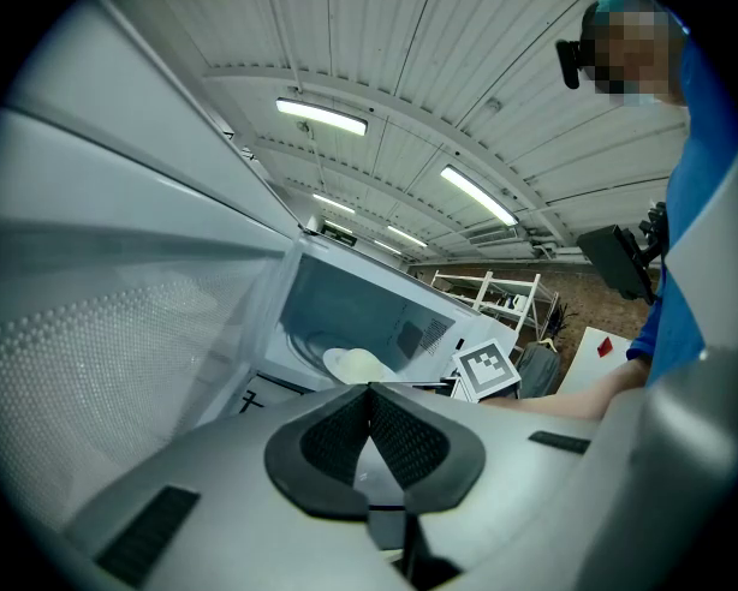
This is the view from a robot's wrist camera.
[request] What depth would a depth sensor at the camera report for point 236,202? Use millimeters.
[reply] 76
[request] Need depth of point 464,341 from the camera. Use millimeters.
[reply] 314
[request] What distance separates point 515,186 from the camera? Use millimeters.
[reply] 1709
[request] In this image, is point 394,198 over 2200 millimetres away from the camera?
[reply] Yes
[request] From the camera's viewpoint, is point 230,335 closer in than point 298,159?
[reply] Yes
